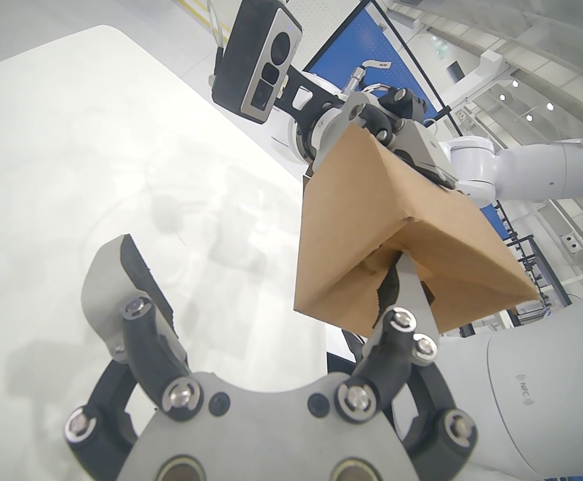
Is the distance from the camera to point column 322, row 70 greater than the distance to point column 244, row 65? Yes.
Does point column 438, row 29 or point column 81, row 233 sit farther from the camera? Point column 438, row 29.
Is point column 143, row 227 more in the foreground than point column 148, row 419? No.
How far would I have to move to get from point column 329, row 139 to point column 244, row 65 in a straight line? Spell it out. Eighty-six millimetres.
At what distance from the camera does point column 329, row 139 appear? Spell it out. One hundred ninety-five millimetres.
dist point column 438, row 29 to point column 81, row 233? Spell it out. Six thousand three hundred two millimetres.
